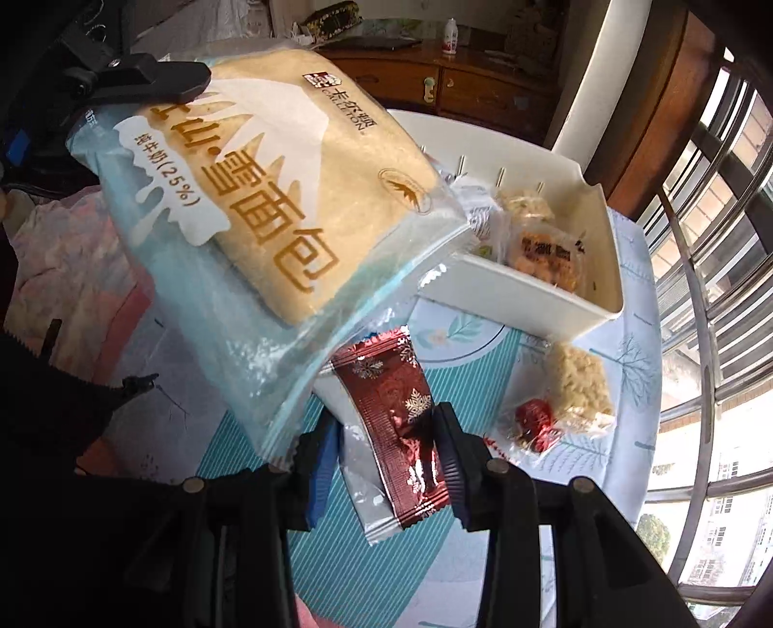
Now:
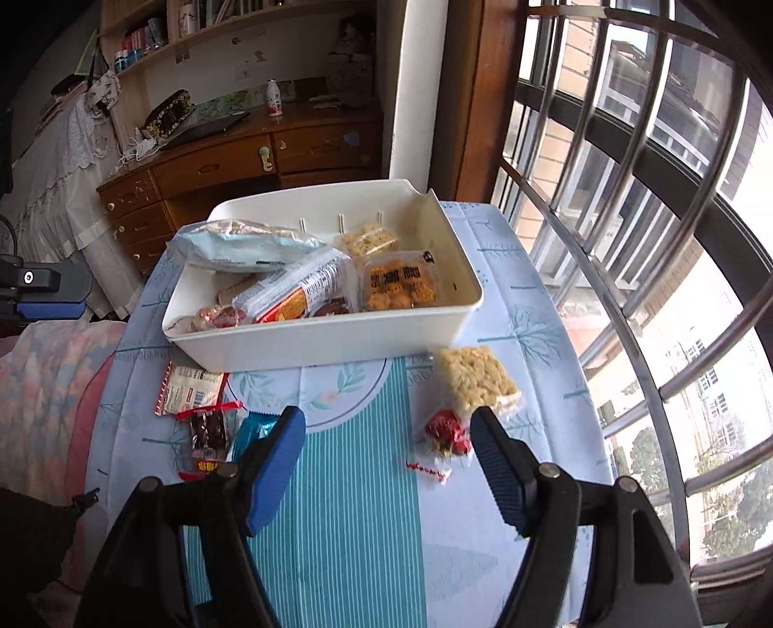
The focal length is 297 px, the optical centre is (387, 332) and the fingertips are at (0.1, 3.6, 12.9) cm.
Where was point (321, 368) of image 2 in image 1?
[439, 306]
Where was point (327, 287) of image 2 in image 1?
[475, 230]
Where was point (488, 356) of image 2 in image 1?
[598, 369]
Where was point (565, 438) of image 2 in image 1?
[619, 482]
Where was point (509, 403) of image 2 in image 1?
[603, 424]
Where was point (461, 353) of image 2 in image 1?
[577, 354]
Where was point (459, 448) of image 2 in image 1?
[537, 444]
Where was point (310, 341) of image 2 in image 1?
[445, 274]
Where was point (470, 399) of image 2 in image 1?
[574, 403]
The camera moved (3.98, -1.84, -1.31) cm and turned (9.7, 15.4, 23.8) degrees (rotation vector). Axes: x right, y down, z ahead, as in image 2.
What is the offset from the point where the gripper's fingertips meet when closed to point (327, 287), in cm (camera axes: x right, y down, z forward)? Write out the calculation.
Same point in image 1: (475, 230)
Lens distortion: too large to triangulate
Depth ~ 34.5 cm
Right of the camera ~ -7.1 cm
Down from the camera ~ -5.4 cm
Offset = (right, down, depth) - fingertips = (-7.1, -5.4, 34.5) - (0.1, 3.6, 12.9) = (-7.2, -9.0, 21.6) cm
Would closing now pinch that exact spot? no
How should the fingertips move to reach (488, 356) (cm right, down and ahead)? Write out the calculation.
Same point in image 1: (598, 369)
Lens distortion: too large to triangulate
Depth ~ 28.8 cm
Right of the camera ~ 10.2 cm
Down from the camera ~ 2.4 cm
Offset = (right, down, depth) - fingertips = (10.2, 2.4, 28.8) - (0.1, 3.6, 12.9) = (10.1, -1.2, 15.9) cm
Would closing now pinch that exact spot? no
